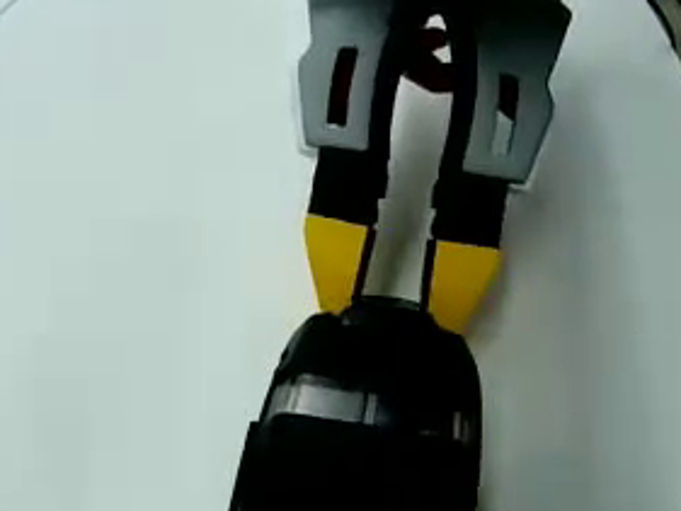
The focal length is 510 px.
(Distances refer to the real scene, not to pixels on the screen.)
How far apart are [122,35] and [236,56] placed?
0.320 ft

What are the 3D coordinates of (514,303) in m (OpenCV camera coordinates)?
(0.070, 0.019, 0.199)

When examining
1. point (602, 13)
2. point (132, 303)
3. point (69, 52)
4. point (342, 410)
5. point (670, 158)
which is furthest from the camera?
point (602, 13)

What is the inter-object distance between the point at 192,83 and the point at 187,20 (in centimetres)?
7.8

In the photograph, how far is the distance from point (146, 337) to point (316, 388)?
123mm

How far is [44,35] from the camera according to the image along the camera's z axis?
32.2cm

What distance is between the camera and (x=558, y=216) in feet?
0.736

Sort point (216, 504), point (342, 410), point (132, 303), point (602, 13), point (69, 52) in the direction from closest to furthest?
point (342, 410) → point (216, 504) → point (132, 303) → point (69, 52) → point (602, 13)

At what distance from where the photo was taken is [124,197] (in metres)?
0.229

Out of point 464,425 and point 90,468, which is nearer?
point 464,425

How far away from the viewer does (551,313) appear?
197 mm

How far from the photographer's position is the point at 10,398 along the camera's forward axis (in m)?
0.174

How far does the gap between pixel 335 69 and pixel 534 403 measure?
0.138m

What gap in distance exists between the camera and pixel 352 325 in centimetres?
10.3

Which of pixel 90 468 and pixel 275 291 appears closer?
pixel 90 468

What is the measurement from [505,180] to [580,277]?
0.076m

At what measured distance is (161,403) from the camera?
0.176 m

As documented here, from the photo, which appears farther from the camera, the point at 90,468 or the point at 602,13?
the point at 602,13

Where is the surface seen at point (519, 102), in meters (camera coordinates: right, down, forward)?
(0.058, -0.051, 0.155)

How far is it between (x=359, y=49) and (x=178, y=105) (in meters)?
0.144

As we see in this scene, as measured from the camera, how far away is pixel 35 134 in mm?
258

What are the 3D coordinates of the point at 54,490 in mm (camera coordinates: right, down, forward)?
(-108, 84, 155)

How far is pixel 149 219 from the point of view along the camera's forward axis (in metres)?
0.222
